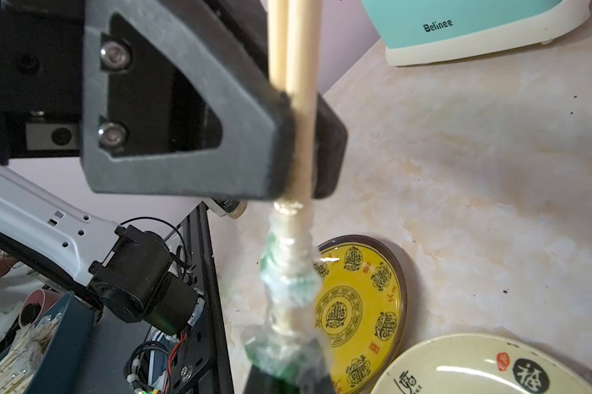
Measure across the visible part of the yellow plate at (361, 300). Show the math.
Real size ≈ 13.4 cm
Opposite edges: (360, 235), (360, 393)
Size in the image = 393 - 235 = 158 px
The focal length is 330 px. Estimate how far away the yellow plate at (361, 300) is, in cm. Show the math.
Depth = focal length * real size / size in the image = 330 * 13.4 / 158 = 28.0 cm
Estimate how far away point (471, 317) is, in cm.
23.8
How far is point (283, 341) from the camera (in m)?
0.071
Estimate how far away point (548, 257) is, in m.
0.232
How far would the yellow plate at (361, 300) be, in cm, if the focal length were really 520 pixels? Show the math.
Depth = focal length * real size / size in the image = 520 * 13.4 / 158 = 44.1 cm
